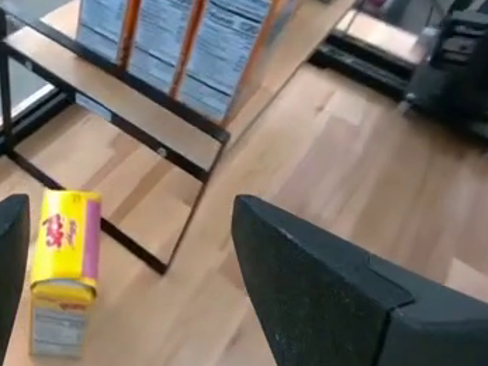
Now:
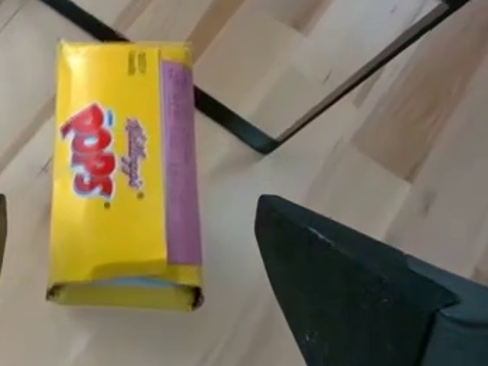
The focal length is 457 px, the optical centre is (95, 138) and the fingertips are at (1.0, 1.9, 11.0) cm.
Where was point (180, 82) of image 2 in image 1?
[95, 207]
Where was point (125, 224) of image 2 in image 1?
[65, 258]
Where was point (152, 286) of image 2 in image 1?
[74, 286]
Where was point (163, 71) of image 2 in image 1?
[87, 202]
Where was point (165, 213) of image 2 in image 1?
[83, 255]
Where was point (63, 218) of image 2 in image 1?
[40, 255]
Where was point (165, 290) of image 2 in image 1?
[79, 289]
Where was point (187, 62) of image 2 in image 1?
[99, 201]
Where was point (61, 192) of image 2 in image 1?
[39, 246]
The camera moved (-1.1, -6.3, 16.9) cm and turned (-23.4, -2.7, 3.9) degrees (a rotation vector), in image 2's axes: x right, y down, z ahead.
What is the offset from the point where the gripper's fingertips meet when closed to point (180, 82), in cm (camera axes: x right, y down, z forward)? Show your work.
In image 1: (95, 207)
Lens distortion: small
With the camera's turn undone = (95, 207) rotated by (23.4, 2.7, -3.9) degrees = (115, 16)
Shift in y = 16 − 82 = -66 px
Pixels from centre = 16 − 138 = -122 px
Depth = (focal length × move down − pixels from centre × move ahead) / shift = (457 × (-6.3) − (-122) × 16.9) / (-66) = (-2879.1 − (-2061.8)) / (-66) = -817.3 / (-66) = 12.4 cm
Right of the camera = (x − centre x) × depth / focal length = (180 − 95) × 12.4 / 457 = 2.3 cm
Down from the camera = (y − centre y) × depth / focal length = (82 − 138) × 12.4 / 457 = -1.5 cm
From the fingertips = (right, down, depth) − fingertips = (2.3, -1.5, 12.4) − (1.0, 1.9, 11.0) = (1.3, -3.4, 1.4) cm
Between the fingers? no
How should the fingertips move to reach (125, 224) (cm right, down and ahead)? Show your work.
In image 1: (65, 258)
Lens distortion: small
With the camera's turn undone = (65, 258) rotated by (23.4, 2.7, -3.9) degrees = (89, 69)
Shift in y = 69 − 224 = -155 px
Pixels from centre = 69 − 138 = -69 px
Depth = (focal length × move down − pixels from centre × move ahead) / shift = (457 × (-6.3) − (-69) × 16.9) / (-155) = (-2879.1 − (-1166.1)) / (-155) = -1713 / (-155) = 11.1 cm
Right of the camera = (x − centre x) × depth / focal length = (125 − 95) × 11.1 / 457 = 0.7 cm
Down from the camera = (y − centre y) × depth / focal length = (224 − 138) × 11.1 / 457 = 2.1 cm
From the fingertips = (right, down, depth) − fingertips = (0.7, 2.1, 11.1) − (1.0, 1.9, 11.0) = (-0.3, 0.2, 0.1) cm
Between the fingers? yes
